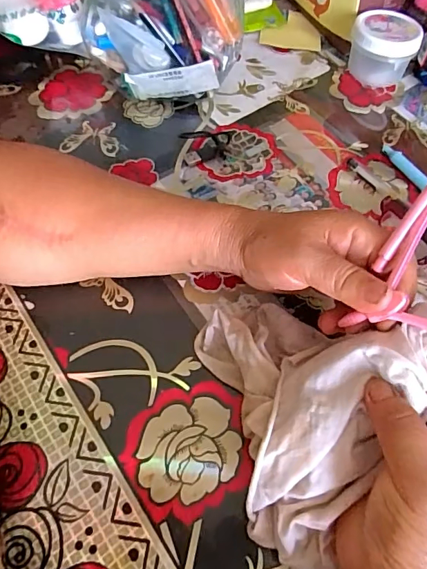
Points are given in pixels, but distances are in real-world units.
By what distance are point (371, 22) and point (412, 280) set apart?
306mm

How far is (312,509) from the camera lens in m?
0.23

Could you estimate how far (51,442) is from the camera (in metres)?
0.28

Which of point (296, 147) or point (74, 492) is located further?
point (296, 147)

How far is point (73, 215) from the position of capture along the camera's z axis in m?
0.28

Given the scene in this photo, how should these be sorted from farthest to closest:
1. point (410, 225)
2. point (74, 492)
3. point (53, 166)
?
point (53, 166) → point (74, 492) → point (410, 225)

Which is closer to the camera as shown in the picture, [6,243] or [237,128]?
[6,243]

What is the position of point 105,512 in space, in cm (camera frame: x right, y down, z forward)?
(-5.9, 12.6, 26.4)

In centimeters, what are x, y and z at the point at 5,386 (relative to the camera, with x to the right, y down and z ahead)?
(-13.1, 6.3, 30.0)

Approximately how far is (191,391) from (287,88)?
1.031 ft

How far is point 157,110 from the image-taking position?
0.42 m

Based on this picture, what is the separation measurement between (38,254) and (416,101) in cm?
37.9

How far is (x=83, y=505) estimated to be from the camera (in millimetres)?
266

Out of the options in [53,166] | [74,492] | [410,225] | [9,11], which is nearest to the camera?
[410,225]

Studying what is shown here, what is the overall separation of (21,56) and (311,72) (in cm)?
30.9

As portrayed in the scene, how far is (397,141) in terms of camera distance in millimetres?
391

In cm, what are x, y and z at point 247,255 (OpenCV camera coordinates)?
(2.1, -1.8, 26.0)

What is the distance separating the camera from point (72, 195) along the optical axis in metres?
0.29

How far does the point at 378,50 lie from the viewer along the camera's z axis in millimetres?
386

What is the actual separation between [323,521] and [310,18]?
19.17 inches

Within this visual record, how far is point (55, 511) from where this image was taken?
0.26m

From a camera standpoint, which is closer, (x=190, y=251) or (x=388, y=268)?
(x=388, y=268)

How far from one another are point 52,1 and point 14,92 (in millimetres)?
97
